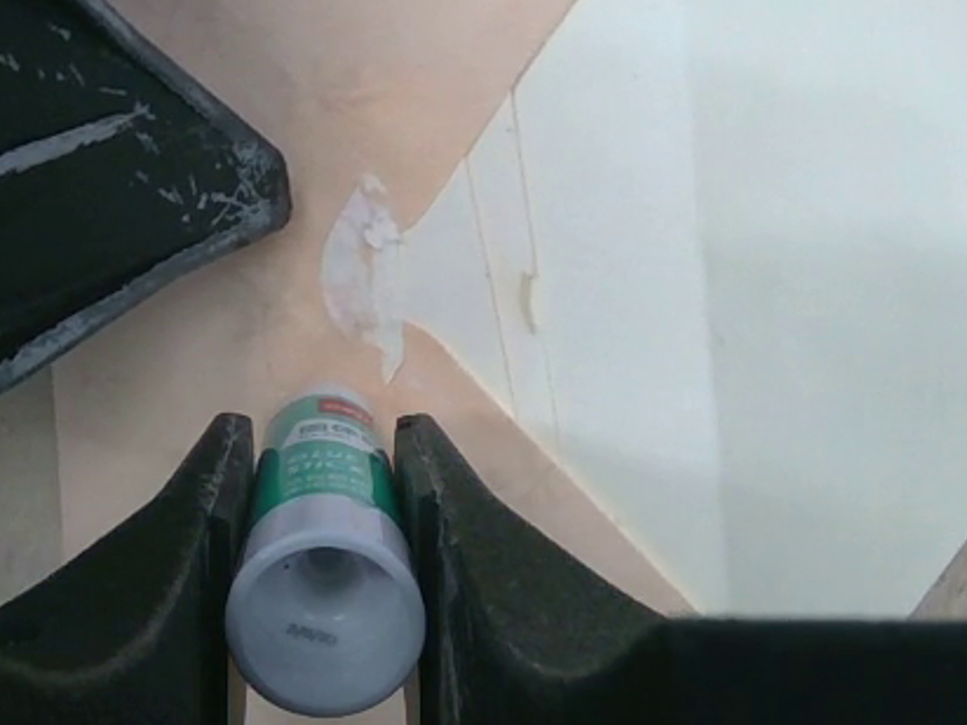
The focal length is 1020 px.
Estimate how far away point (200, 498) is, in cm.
10.8
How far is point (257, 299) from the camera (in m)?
0.174
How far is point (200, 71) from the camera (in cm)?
17.5
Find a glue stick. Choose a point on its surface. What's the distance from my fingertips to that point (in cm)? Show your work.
Where the fingertips would meet: at (325, 511), depth ≈ 14.8 cm
Glue stick: at (322, 620), depth ≈ 10.6 cm
Forward = object depth − fingertip depth = 10.6 − 14.8 = -4.2 cm
Right of the fingertips ≈ 0.0 cm
Down from the fingertips ≈ 0.4 cm
Total distance = √(forward² + right² + down²) = √((-4.2)² + 0.0² + 0.4²) = 4.2 cm
